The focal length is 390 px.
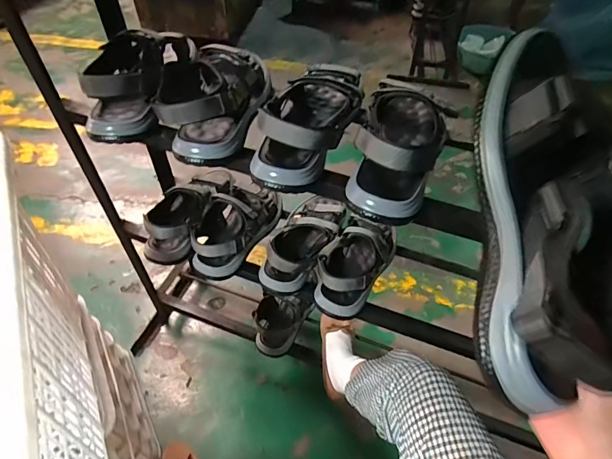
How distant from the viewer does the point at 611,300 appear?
286 millimetres

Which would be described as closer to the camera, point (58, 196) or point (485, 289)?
point (485, 289)

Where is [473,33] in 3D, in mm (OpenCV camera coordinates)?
(1037, -1208, 2390)

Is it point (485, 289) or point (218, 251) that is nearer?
point (485, 289)

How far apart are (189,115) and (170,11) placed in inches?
76.51

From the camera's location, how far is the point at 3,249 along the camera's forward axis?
1.424ft

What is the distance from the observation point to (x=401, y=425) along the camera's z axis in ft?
1.650

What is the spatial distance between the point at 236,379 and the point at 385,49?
84.66 inches

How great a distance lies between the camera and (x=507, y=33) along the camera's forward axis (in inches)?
92.25

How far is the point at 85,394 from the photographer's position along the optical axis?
25.27 inches

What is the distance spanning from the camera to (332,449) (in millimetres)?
893

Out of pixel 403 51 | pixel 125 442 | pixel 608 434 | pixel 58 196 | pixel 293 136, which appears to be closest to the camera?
pixel 608 434

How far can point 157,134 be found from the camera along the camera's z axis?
0.570m

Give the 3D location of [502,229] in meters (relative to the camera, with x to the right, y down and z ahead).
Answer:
(0.146, 0.000, 0.288)

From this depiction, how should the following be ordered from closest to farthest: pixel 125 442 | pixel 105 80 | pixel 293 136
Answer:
pixel 293 136 → pixel 105 80 → pixel 125 442

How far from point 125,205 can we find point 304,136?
1.182m

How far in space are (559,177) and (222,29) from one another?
7.112ft

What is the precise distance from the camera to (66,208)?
1.419 metres

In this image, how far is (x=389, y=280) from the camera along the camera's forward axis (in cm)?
123.7

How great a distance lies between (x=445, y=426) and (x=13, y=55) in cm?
260.2

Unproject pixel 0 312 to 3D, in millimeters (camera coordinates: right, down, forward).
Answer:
(-301, 82, 381)

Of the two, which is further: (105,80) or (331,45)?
(331,45)

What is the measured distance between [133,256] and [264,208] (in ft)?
1.194
